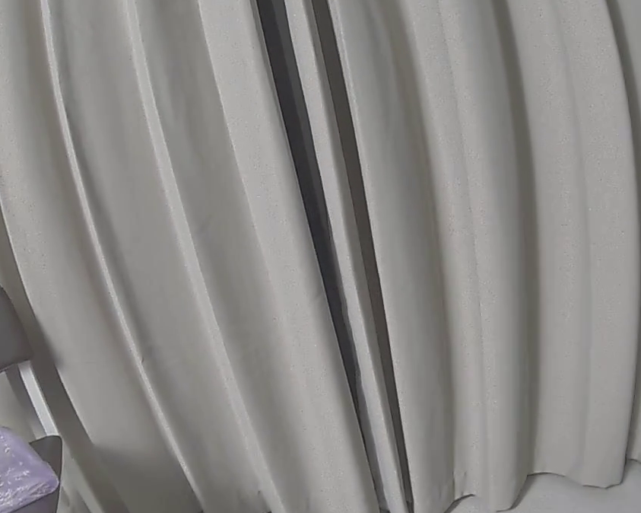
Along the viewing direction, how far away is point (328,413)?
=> 73.8 centimeters from the camera.
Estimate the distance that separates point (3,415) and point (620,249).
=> Estimated: 147.2 centimeters.
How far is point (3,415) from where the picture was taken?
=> Around 81.8 centimeters.
